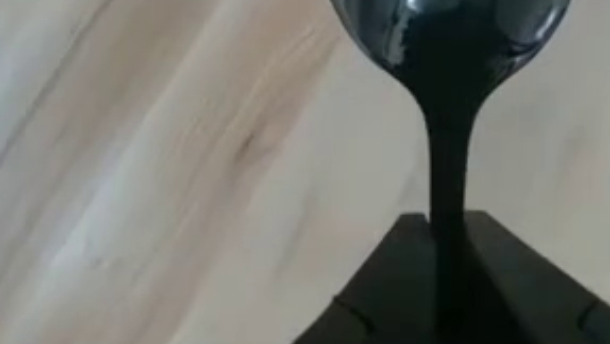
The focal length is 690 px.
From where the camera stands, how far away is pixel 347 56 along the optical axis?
240 millimetres

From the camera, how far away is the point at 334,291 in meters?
0.227

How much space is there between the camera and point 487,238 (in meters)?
0.093

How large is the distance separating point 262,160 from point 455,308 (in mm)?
146

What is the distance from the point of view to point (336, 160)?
234 millimetres

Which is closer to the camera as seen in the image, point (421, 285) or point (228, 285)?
point (421, 285)

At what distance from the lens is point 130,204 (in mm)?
231

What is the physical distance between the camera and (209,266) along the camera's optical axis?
8.97 inches

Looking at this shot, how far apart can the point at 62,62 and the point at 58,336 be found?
88 millimetres

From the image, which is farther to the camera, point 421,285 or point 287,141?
point 287,141

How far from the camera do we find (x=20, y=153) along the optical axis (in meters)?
0.232

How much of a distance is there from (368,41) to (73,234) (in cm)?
15.9

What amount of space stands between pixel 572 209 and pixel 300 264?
0.314 ft

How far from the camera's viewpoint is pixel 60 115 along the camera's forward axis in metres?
0.235

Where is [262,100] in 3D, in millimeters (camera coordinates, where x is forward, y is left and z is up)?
(237, 14, 24)

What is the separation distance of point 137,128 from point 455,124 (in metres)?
0.157

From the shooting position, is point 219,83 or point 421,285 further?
point 219,83

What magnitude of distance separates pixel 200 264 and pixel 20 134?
72mm

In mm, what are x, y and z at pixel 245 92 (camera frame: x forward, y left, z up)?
(237, 20, 27)

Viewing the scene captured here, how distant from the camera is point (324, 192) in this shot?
0.762 ft

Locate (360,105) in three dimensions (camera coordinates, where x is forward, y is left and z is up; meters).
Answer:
(0.237, -0.020, 0.023)
